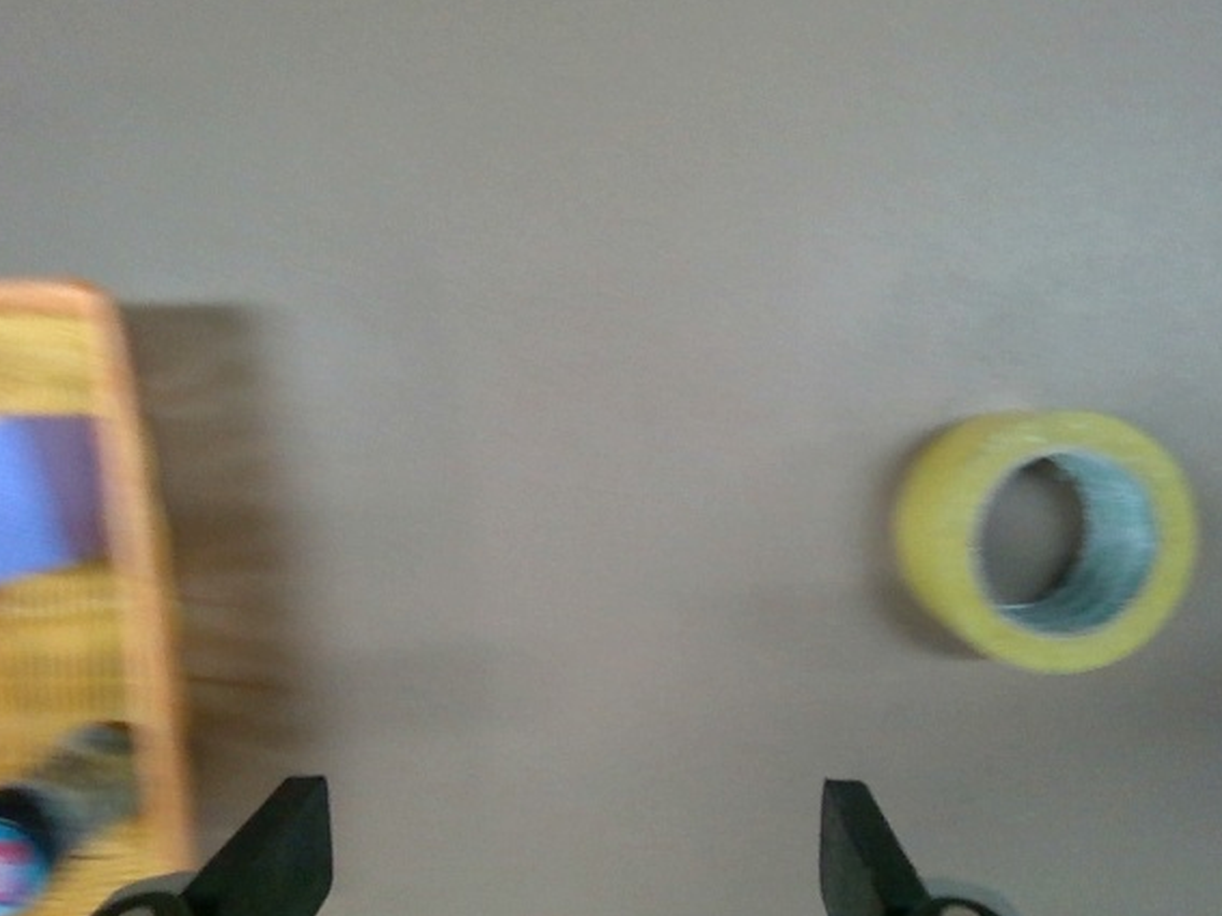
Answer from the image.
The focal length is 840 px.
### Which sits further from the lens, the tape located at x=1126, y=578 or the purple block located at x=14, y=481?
The tape.

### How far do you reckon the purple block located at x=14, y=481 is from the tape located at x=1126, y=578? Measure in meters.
0.459 m.

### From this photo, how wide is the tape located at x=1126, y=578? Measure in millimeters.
127 mm.

